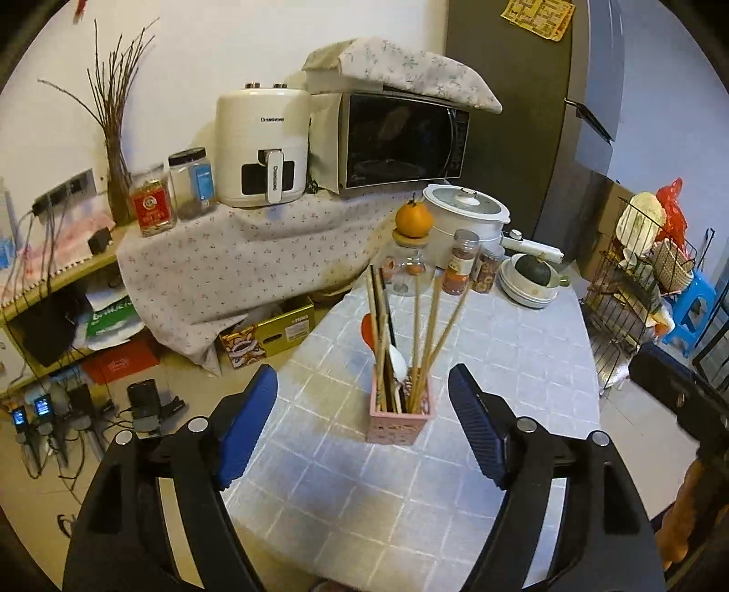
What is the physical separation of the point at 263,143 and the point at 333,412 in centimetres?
55.7

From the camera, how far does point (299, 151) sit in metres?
0.60

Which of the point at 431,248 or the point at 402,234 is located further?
the point at 431,248

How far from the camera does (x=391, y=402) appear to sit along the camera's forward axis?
0.35 m

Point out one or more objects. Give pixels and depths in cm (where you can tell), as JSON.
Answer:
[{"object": "white spoon", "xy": [397, 361], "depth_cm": 31.9}, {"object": "wire rack", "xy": [638, 282]}, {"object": "orange-red spoon", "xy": [368, 332], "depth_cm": 34.6}, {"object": "microwave", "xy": [402, 140], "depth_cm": 64.8}, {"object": "grey tiled table", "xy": [502, 355], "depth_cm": 50.6}, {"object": "white pot", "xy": [464, 213], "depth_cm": 59.0}]

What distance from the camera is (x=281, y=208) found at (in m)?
0.64

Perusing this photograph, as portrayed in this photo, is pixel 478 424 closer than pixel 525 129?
Yes

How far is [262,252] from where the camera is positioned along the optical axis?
0.67 meters

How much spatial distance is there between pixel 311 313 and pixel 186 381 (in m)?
0.44

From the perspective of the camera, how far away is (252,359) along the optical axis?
74.3 centimetres

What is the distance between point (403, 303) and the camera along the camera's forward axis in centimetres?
61.2

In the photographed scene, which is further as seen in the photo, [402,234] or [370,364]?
[402,234]

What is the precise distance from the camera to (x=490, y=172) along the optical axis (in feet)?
3.03

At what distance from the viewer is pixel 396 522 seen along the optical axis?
10.80 inches

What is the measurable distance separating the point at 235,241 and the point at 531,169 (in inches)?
37.54

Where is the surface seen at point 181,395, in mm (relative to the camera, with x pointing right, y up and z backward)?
(-521, -276, -639)

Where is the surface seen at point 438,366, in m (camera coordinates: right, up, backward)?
(0.133, -0.123, -0.484)

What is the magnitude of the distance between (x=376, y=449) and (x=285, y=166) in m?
0.60
